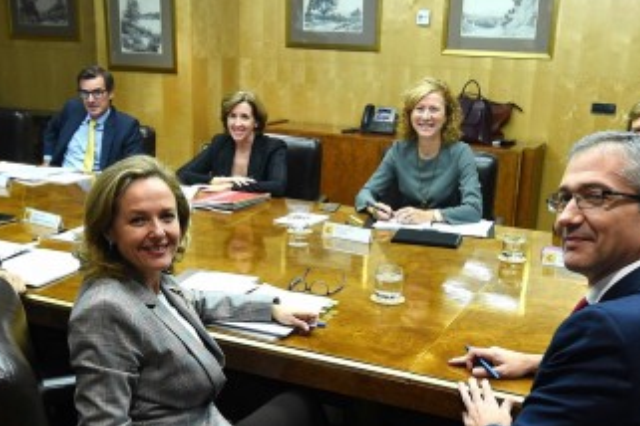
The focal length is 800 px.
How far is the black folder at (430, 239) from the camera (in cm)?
269.5
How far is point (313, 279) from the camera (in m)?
2.215
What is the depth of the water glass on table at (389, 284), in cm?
211.3
